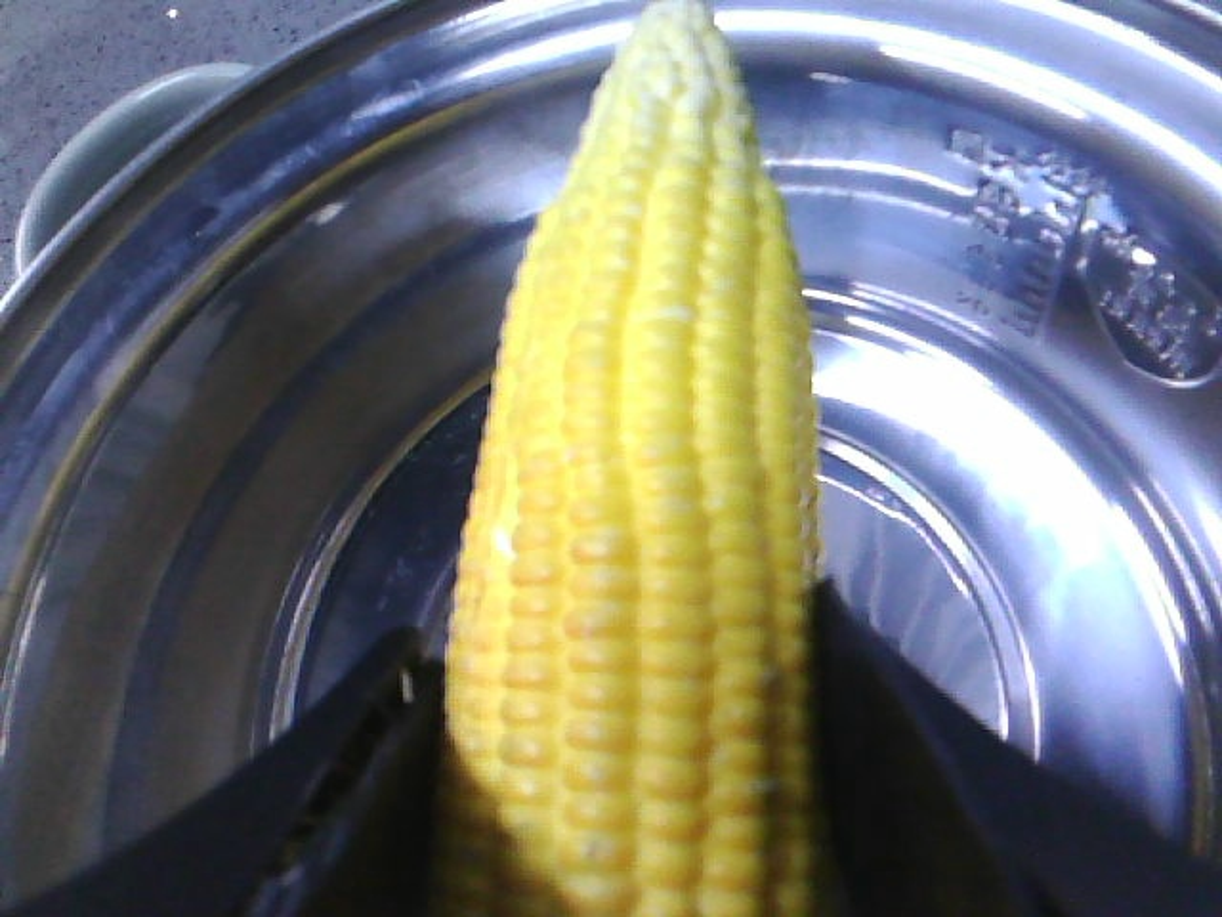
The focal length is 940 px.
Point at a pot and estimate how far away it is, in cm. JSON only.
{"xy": [249, 348], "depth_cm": 18.2}
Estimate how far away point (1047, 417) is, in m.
0.182
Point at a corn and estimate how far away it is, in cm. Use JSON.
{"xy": [625, 768], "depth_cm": 8.9}
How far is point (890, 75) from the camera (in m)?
0.161
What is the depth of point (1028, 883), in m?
0.063
